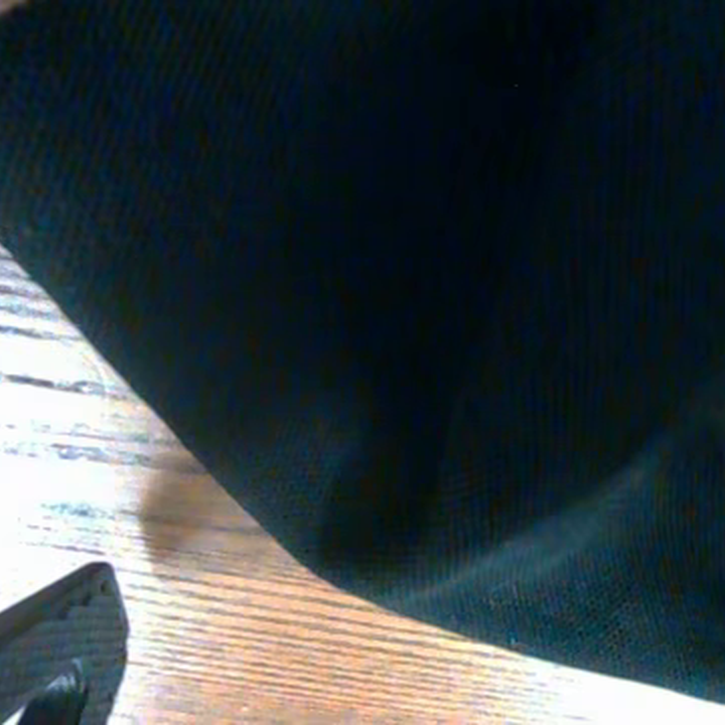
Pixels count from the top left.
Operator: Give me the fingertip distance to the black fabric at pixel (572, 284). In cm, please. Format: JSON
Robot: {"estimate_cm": 4.9}
